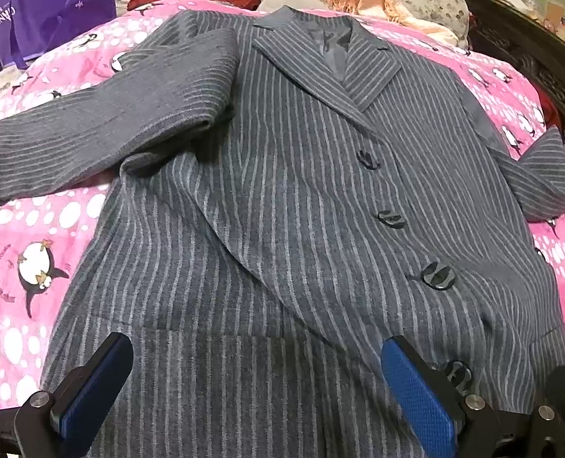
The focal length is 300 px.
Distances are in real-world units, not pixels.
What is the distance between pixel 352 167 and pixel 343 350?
0.473 ft

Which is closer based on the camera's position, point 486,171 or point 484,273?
point 484,273

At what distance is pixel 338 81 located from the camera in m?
0.29

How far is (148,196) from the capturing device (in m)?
0.18

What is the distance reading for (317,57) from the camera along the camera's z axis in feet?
1.00

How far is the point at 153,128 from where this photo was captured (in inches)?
7.17

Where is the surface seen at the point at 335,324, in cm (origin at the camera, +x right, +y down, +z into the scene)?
(2.9, 5.1, 15.2)

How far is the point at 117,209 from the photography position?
19.3cm

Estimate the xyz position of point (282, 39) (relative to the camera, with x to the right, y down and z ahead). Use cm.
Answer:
(0.5, -23.1, 31.2)

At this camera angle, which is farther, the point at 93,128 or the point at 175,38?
the point at 175,38

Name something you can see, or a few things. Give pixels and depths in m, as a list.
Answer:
- long grey pinstriped coat (300, 211): 0.193 m

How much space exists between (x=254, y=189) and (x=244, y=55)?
8.04 inches

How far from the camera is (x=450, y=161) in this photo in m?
0.28

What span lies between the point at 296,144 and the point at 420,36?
48.3 centimetres

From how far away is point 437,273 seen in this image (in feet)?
0.51

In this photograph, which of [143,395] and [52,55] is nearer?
[143,395]

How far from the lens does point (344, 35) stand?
0.34 meters

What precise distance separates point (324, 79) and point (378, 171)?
0.13 metres
